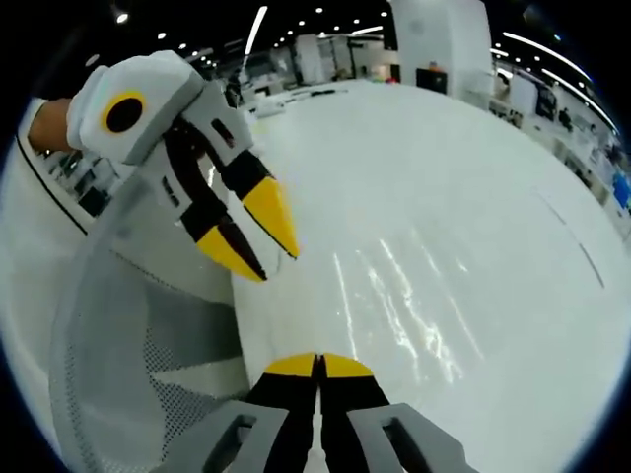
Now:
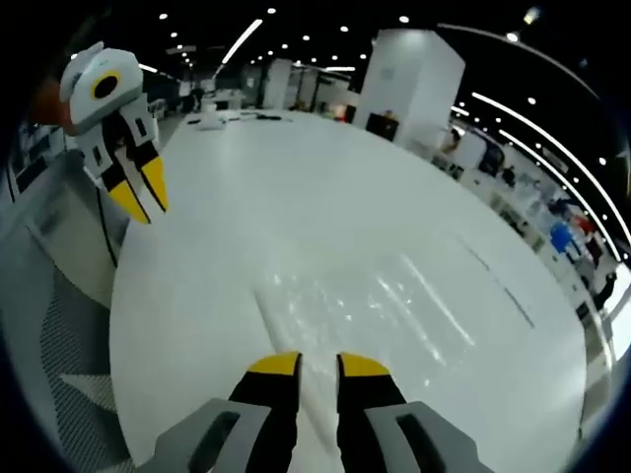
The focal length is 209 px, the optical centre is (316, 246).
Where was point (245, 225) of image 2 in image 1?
[349, 199]
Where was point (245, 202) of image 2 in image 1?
[340, 178]
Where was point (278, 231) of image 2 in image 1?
[381, 200]
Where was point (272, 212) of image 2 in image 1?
[370, 183]
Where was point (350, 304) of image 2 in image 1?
[458, 262]
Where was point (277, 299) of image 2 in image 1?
[397, 264]
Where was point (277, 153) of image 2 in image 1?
[350, 125]
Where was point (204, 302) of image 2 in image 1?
[329, 277]
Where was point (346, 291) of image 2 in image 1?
[453, 250]
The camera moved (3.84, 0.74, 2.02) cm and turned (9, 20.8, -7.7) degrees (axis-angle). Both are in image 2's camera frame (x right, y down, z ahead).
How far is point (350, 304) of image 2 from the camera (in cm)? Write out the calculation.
Same point in image 1: (458, 262)
Lens distortion: too large to triangulate
Depth ≈ 20.1 cm
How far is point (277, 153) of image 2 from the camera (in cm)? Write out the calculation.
Same point in image 1: (350, 125)
Lens distortion: too large to triangulate
Depth ≈ 43.0 cm
